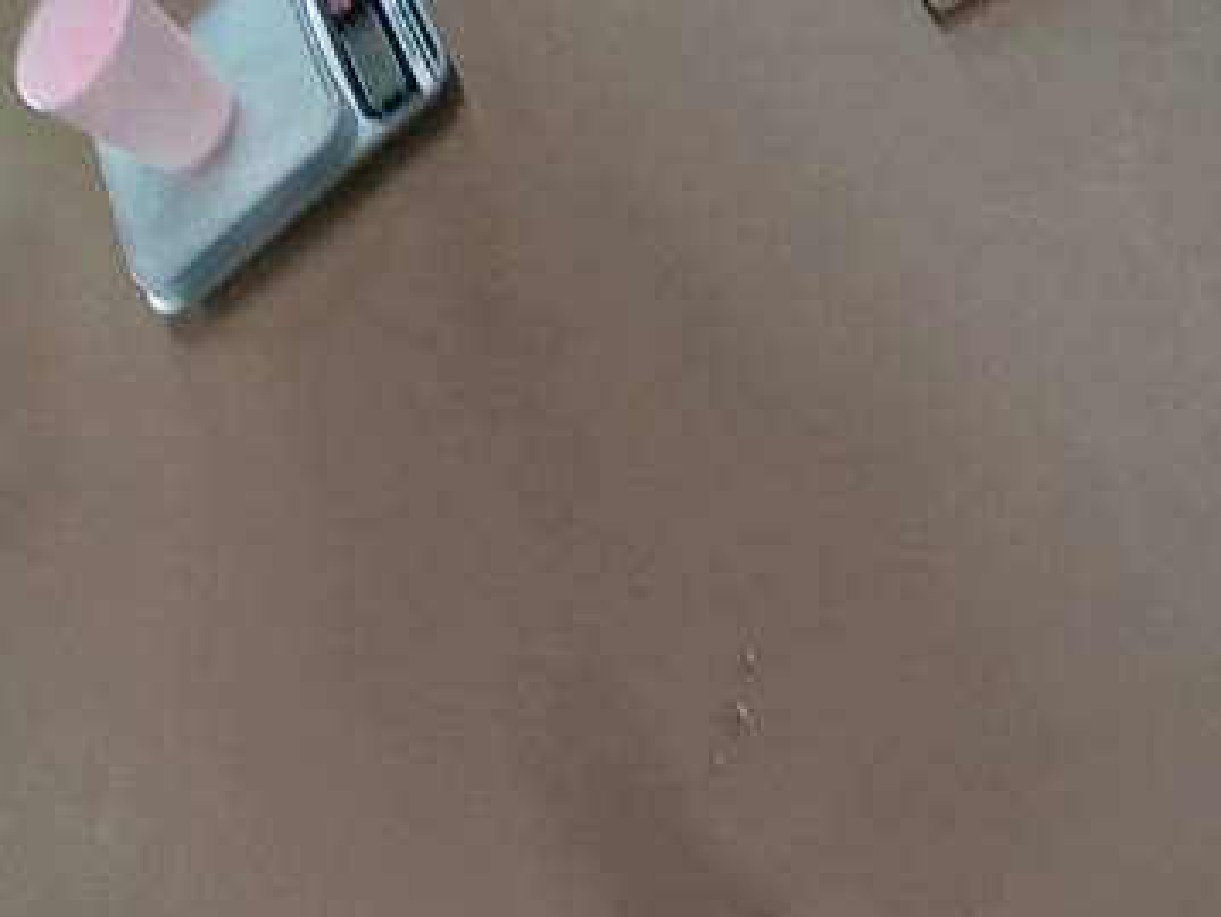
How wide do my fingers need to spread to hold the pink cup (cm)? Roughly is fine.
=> From the image, the width of the pink cup is estimated at 7 centimetres.
